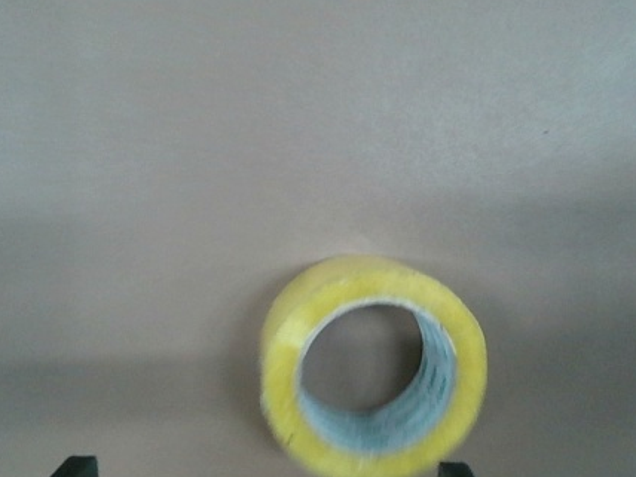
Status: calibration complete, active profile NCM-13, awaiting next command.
Query: How do pixel column 507, row 461 and pixel column 339, row 302 compare, which is closer to the camera?
Result: pixel column 339, row 302
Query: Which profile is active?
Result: The active profile is NCM-13.
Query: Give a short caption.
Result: Roll of tape on a plain surface
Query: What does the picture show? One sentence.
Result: A roll of yellowish tape with a pale blue inner core sits on a plain greyish surface, with two dark gripper tips at the bottom edge.
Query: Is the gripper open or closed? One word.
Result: Open
Query: What is the direct line distance between pixel column 507, row 461 and pixel column 339, row 302 in centimetres? Just the number.
Result: 16.6
Query: From pixel column 260, row 52, how far is the tape @ column 373, row 370 in centimetres? Just the number.
Result: 18.1
Query: How far is the tape @ column 373, row 370 from where the picture was taken in centimetres? Just the number.
Result: 32.3
